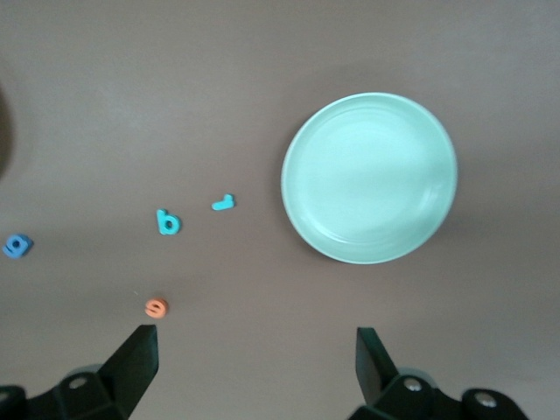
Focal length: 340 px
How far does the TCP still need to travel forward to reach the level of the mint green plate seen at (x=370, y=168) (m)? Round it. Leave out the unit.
0.25
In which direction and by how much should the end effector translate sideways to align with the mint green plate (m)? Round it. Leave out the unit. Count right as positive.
0.12
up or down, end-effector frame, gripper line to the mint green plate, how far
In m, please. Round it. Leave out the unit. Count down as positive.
-0.08
